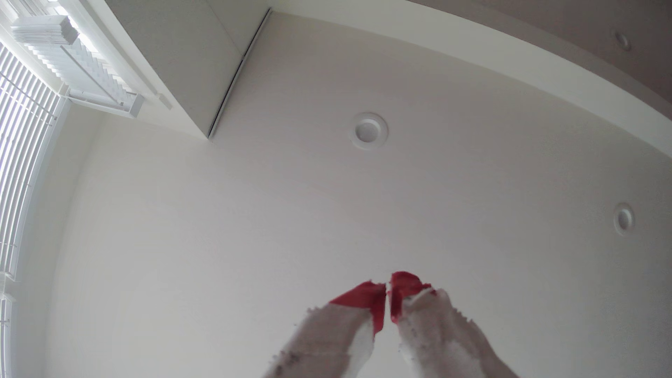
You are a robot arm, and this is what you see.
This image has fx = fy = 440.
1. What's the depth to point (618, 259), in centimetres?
37.9 centimeters.
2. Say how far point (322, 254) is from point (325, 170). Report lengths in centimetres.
7.8 centimeters.
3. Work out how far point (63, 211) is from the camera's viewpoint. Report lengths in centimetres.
39.8 centimeters.
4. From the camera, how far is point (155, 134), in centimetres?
41.3 centimeters.
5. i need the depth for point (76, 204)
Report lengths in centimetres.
39.9 centimeters.
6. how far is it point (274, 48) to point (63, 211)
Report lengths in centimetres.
31.3 centimeters.
